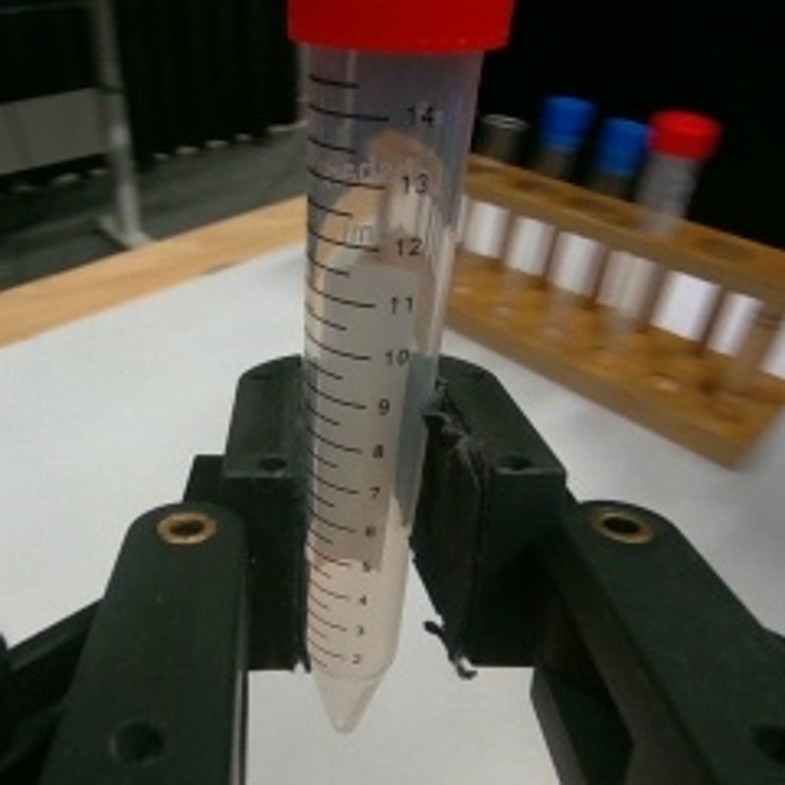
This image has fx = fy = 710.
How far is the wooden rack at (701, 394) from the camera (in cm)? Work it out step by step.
Actual size ≈ 8.6 cm
Edge pixels: (602, 403), (659, 232)
Apparent size = sqrt((659 - 602)^2 + (403 - 232)^2) = 180 px
Depth = focal length * actual size / apparent size = 710 * 8.6 / 180 = 33.9 cm
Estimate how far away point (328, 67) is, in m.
0.064
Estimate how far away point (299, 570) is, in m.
0.079
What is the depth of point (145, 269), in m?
0.496
